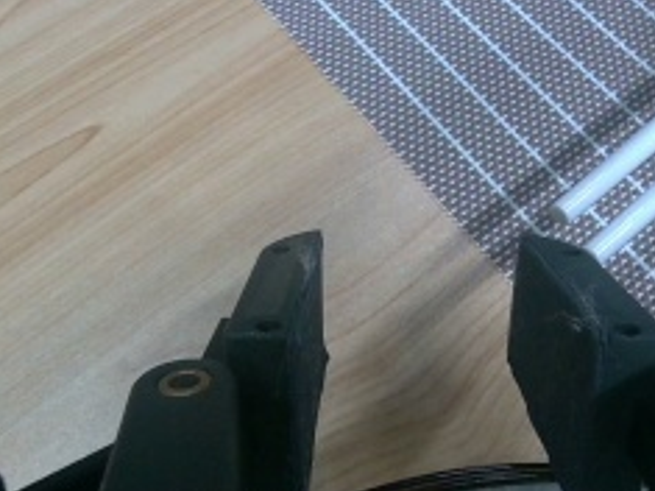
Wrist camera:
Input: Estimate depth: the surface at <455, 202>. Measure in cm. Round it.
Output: I'd estimate 14 cm.
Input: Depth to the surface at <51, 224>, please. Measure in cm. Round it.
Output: Around 15 cm.
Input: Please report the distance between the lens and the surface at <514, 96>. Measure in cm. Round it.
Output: Looks like 15 cm.
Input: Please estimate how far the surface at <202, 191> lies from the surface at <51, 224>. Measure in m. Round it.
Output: Around 0.04 m, point to point.
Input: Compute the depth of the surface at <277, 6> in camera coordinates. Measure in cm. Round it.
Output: 16 cm from the camera.
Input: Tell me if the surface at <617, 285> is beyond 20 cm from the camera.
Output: No
